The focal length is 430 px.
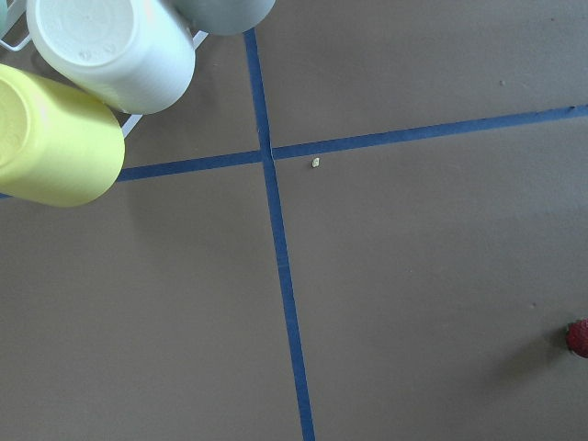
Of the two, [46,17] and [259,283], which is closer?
[46,17]

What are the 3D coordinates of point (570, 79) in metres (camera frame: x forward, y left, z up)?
(0.364, -0.236, 0.123)

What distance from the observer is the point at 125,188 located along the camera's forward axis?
0.35 meters

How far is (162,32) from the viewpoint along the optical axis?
0.706 feet

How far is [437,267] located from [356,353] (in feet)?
0.33

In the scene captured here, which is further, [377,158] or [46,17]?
[377,158]

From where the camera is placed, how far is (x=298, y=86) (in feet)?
1.16

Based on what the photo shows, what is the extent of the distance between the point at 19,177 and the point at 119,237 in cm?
15.5

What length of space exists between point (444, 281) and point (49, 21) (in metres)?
0.32

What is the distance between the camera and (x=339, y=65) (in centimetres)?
35.5

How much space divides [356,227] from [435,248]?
0.225 feet

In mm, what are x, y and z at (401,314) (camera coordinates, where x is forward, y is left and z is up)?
(360, -90, -77)

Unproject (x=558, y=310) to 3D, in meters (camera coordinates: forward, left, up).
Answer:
(0.365, -0.226, -0.075)

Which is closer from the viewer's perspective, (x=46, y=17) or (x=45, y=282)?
(x=46, y=17)

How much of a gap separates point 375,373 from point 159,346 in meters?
0.18

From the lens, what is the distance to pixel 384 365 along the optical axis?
360 millimetres

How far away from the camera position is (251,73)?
35.2 cm

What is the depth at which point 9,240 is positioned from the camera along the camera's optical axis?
34.5 centimetres

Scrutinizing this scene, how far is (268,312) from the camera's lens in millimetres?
355

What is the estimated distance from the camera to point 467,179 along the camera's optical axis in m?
0.36

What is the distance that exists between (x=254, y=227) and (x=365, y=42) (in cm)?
17.9
